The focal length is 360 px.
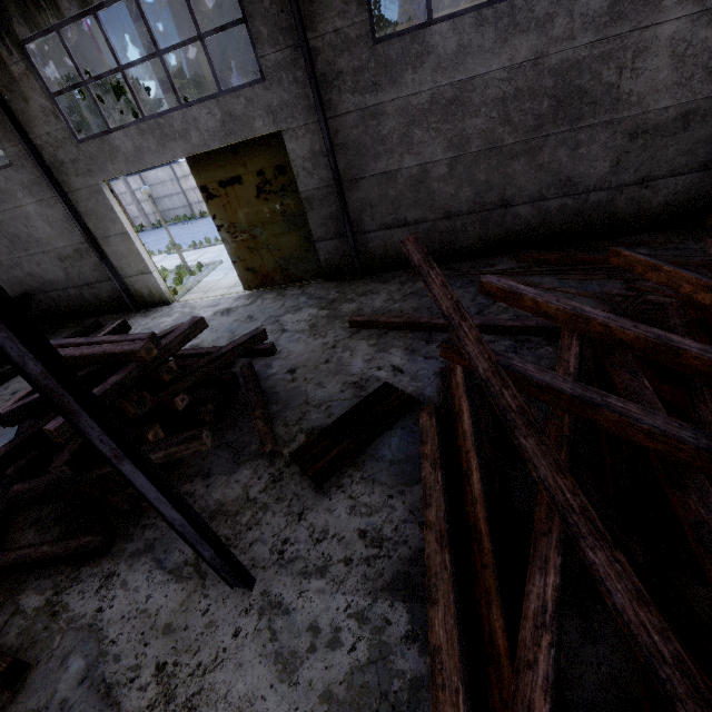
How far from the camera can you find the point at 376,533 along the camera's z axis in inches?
159

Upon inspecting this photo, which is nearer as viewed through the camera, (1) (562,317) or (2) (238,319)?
(1) (562,317)

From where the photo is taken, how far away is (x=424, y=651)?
10.2 feet

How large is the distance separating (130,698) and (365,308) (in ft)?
23.5

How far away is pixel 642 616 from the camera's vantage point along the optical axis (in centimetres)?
230

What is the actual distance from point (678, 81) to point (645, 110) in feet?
1.86

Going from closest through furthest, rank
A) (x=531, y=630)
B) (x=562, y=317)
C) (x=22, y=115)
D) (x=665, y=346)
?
(x=531, y=630), (x=665, y=346), (x=562, y=317), (x=22, y=115)

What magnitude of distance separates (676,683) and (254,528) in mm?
3954

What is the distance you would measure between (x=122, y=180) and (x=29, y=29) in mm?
20815

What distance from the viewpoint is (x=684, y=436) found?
2.81 metres

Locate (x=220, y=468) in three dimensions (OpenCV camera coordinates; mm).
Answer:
(-2054, 1716, 5410)

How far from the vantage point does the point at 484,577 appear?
311 cm

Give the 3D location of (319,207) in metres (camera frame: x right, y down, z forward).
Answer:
(-0.94, -3.85, 9.22)

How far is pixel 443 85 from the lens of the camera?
24.0ft

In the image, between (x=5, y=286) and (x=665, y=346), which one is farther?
(x=5, y=286)

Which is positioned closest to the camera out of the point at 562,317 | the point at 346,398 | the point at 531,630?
the point at 531,630

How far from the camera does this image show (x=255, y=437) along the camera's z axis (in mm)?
5789

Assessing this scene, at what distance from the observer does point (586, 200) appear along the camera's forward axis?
8.09m

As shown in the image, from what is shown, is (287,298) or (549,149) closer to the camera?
(549,149)

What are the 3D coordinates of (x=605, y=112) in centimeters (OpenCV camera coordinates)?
(499, -486, 712)

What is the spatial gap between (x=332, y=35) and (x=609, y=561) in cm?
941

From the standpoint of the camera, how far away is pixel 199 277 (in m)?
13.8

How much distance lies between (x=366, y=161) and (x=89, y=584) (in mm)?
9111
